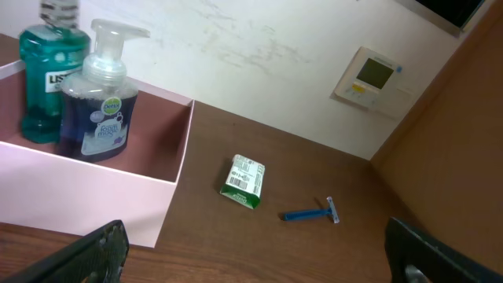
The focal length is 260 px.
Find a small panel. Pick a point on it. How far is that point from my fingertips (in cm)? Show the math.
Where the fingertips would meet: pixel (248, 234), depth: about 9.5 cm
Small panel: pixel (376, 78), depth: about 62.0 cm
Ahead = object depth - fingertip depth = 62.0 - 9.5 = 52.5 cm
Right of the fingertips: about 31.2 cm
Down from the fingertips: about -18.8 cm
Total distance = sqrt(ahead^2 + right^2 + down^2) = sqrt(52.5^2 + 31.2^2 + (-18.8)^2) = 63.9 cm
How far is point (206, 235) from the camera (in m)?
0.301
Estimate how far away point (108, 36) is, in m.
0.250
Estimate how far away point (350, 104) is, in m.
0.658
